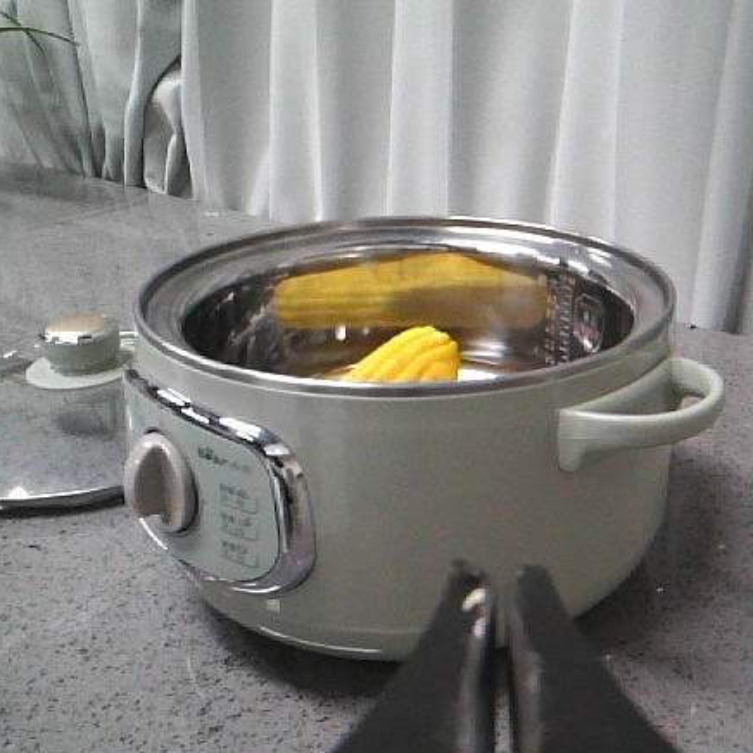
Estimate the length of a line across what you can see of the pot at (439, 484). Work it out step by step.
Physical span ≈ 22.5 cm
Opposite edges: (126, 439), (686, 439)
Span in the image = 686 - 126 = 560 px
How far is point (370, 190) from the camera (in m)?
0.936
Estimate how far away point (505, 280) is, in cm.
48.0
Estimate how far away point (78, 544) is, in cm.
42.4
